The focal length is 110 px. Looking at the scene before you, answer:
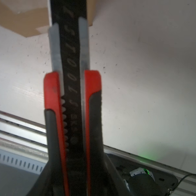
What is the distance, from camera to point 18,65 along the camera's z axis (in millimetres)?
203

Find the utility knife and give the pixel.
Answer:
[72, 88]

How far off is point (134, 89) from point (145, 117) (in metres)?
0.069

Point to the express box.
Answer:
(17, 18)

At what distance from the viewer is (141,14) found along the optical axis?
0.715 feet

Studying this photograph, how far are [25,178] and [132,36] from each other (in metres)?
0.412

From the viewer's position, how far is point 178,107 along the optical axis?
0.280 meters

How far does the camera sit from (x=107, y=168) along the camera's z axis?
0.065 m

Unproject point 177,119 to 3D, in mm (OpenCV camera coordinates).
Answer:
(179, 47, 289)

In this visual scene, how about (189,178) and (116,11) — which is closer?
(116,11)

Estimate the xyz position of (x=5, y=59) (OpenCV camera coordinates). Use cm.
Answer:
(-18.8, -7.4, 19.6)

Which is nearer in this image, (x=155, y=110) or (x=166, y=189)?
(x=155, y=110)

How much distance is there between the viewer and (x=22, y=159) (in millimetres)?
257

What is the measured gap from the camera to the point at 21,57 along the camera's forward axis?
0.656 ft

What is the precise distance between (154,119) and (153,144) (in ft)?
0.202

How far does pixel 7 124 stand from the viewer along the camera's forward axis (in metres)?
0.230

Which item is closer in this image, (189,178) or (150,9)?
(150,9)

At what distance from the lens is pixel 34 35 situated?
19.1 centimetres

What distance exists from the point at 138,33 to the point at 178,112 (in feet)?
0.615
